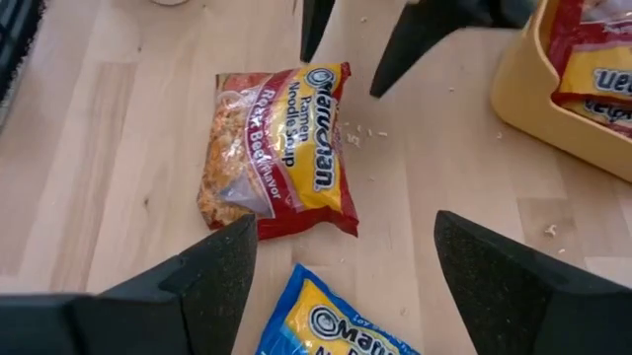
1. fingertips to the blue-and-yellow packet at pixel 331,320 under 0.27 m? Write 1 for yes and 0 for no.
1
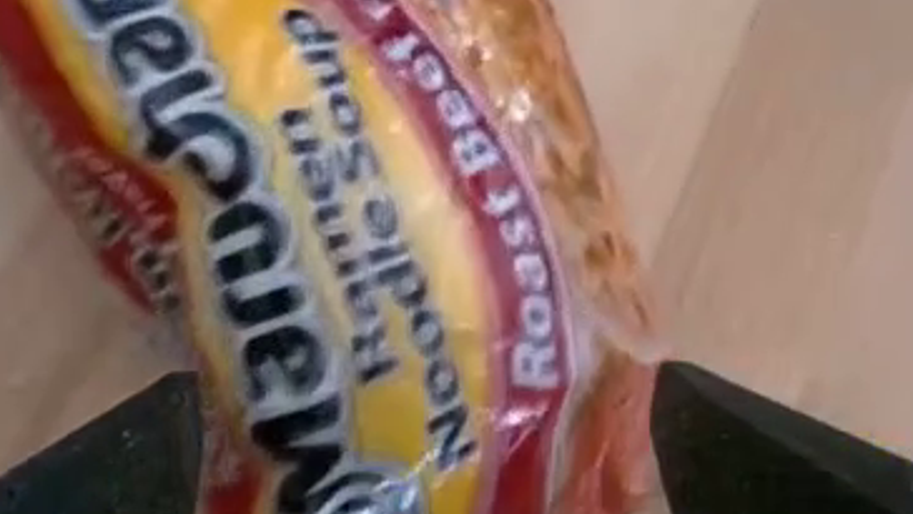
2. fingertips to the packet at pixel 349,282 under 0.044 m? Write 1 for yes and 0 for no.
1
